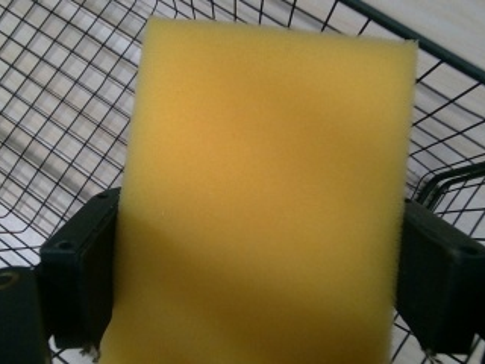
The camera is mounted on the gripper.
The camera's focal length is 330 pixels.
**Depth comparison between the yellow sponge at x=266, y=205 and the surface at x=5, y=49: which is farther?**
The surface at x=5, y=49

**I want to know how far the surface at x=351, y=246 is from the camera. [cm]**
7.9 centimetres

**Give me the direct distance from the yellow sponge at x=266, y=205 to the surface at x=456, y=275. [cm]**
4.0 centimetres

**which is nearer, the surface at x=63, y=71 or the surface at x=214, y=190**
The surface at x=214, y=190

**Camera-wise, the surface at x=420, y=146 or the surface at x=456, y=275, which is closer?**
The surface at x=456, y=275

